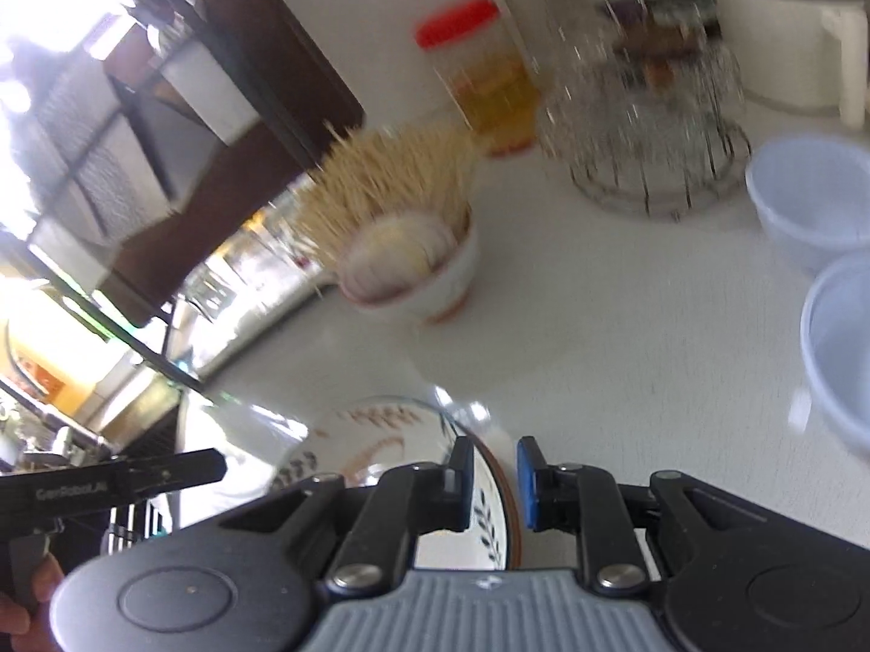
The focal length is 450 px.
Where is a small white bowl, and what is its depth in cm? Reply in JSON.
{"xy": [441, 294], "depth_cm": 30.2}
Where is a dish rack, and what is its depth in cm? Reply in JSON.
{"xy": [663, 171], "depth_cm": 36.0}
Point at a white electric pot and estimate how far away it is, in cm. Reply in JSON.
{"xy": [794, 26], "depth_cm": 24.3}
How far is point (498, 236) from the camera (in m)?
0.404
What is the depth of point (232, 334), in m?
0.471
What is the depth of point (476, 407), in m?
0.298
